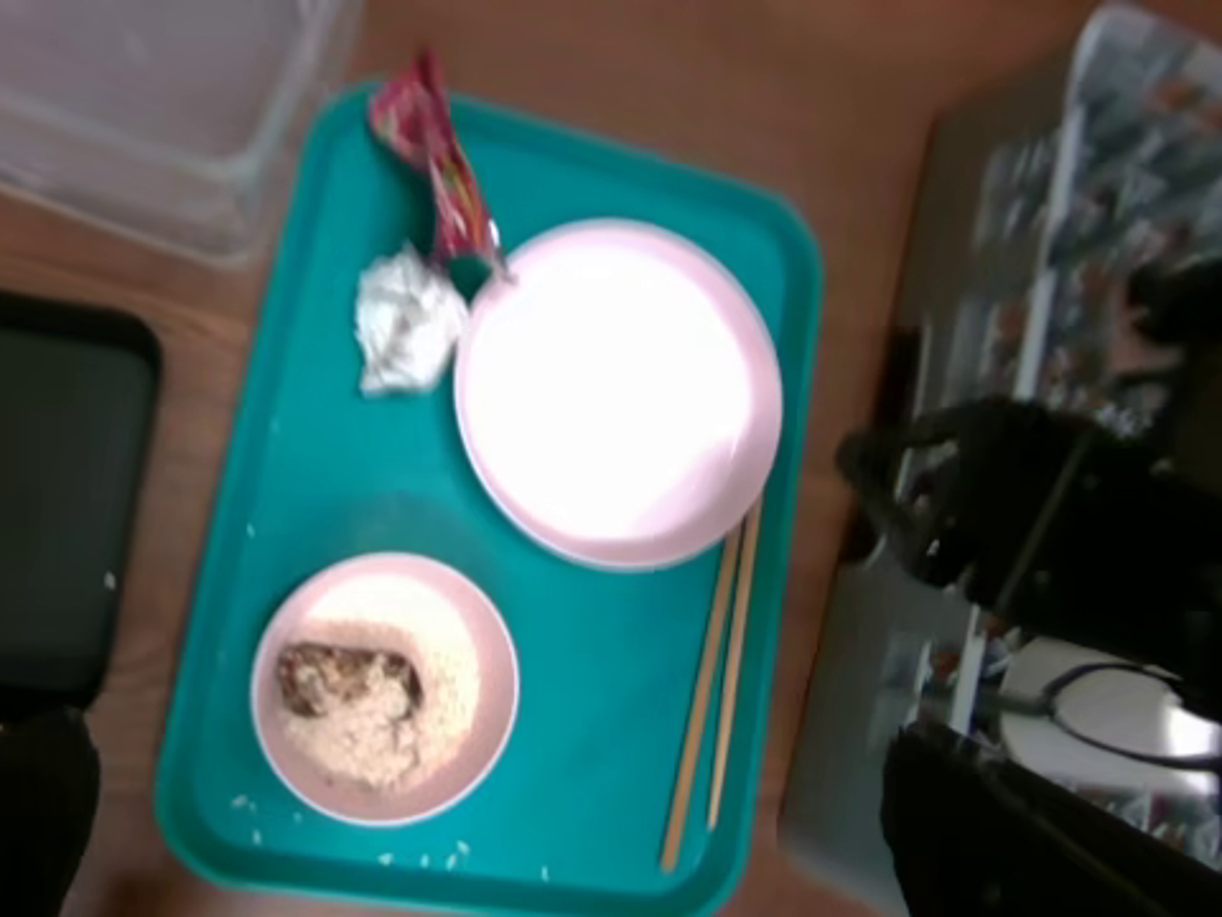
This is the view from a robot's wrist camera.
The depth at the plate at <619, 368> is 46 cm.
The width of the small bowl at <380, 811> is 12 cm.
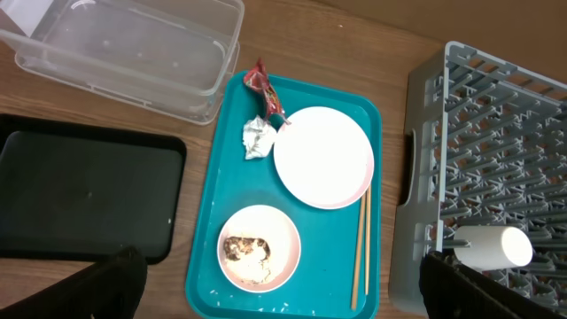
The depth at the small bowl at <260, 221> is 45 cm.
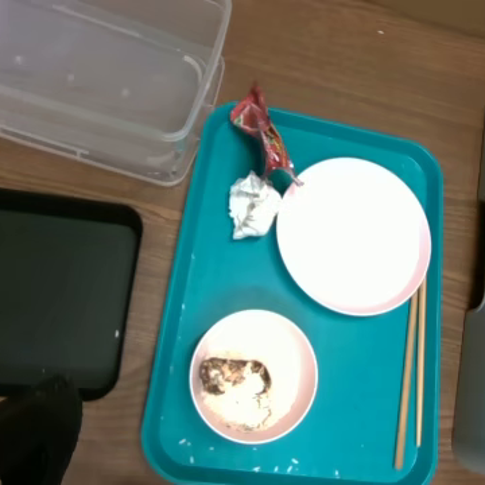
The depth at the small bowl at <255, 334> is 45 cm.
